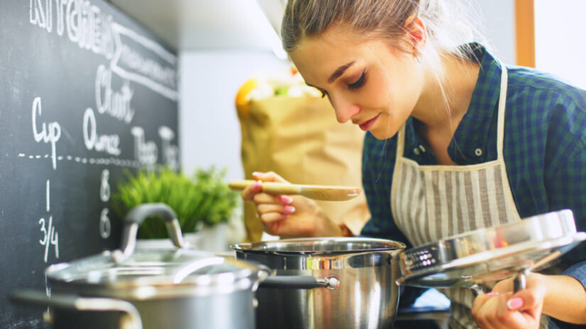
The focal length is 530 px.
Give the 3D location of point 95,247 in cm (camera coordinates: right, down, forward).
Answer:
(-46, 20, 124)

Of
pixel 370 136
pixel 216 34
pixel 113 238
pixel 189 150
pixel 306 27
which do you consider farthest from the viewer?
pixel 189 150

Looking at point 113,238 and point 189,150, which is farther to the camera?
point 189,150

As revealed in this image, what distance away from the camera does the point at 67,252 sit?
1.09 meters

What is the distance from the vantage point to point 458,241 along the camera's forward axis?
529 millimetres

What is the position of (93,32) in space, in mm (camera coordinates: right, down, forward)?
(-484, -321, 1275)

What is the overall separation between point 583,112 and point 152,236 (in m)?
1.05

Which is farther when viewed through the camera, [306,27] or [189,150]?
[189,150]

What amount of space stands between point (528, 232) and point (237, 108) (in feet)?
3.45

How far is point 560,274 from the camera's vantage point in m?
0.82

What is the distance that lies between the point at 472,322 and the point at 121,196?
2.93 feet

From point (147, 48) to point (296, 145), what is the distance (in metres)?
0.62

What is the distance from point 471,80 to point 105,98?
35.2 inches

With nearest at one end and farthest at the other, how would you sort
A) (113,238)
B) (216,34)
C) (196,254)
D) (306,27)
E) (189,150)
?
1. (196,254)
2. (306,27)
3. (113,238)
4. (216,34)
5. (189,150)

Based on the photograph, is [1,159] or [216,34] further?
[216,34]

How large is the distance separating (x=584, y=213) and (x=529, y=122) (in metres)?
0.15

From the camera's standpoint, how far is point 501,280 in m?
0.73

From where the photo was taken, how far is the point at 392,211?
1.06m

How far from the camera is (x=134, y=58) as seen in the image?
1566 millimetres

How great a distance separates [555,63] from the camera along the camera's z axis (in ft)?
4.04

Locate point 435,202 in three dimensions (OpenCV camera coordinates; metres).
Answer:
(0.26, 0.07, 0.95)

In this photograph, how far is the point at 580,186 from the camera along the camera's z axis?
73cm

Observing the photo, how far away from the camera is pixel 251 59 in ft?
6.97
